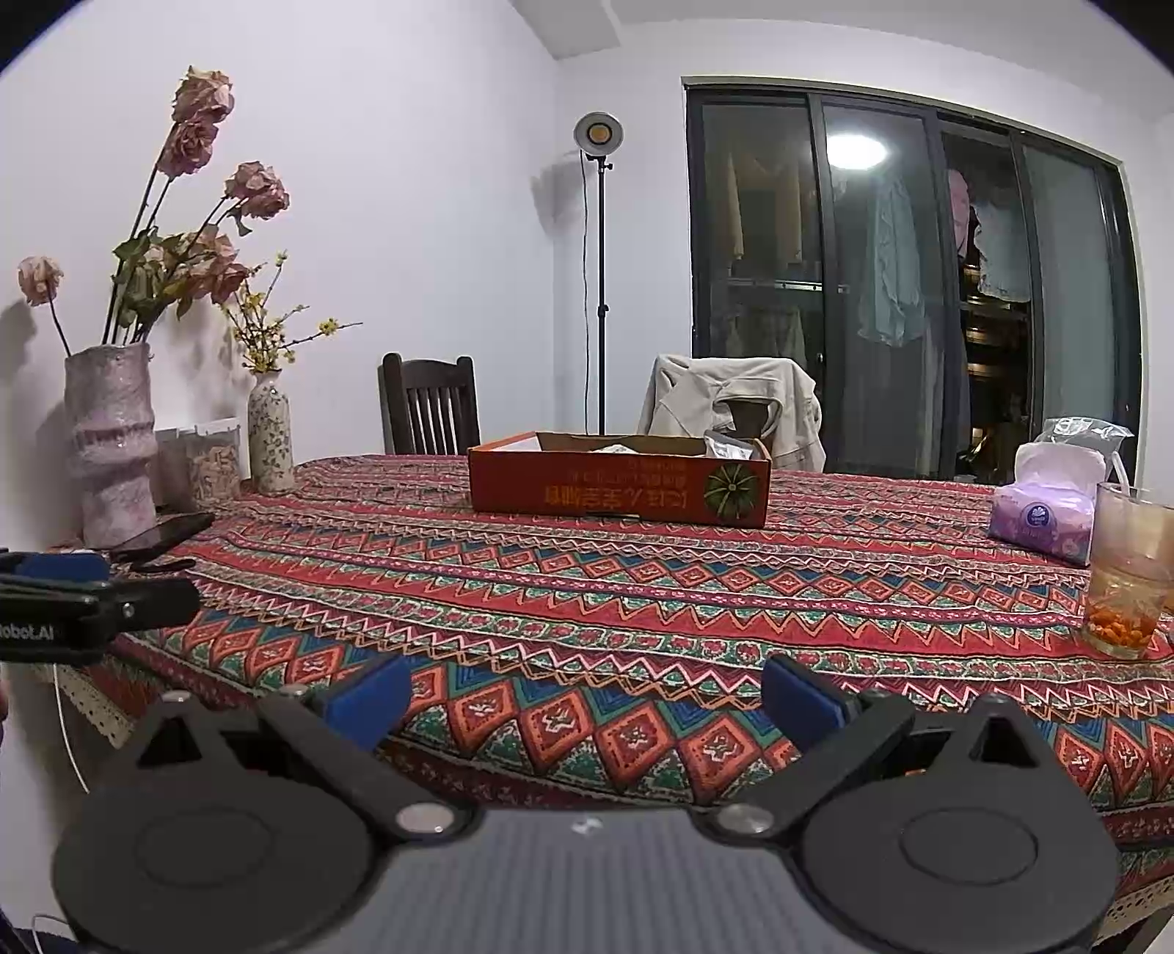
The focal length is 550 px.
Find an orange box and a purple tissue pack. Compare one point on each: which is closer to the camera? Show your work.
Orange box: pixel (536, 472), depth ≈ 57.3 cm
Purple tissue pack: pixel (1041, 511), depth ≈ 42.2 cm
Comparison: 42.2 < 57.3
Closer to the camera: purple tissue pack
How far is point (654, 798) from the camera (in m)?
0.193
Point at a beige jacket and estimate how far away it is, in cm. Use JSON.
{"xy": [690, 392], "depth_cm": 151.9}
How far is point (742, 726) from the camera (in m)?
0.218
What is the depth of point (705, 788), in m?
0.189
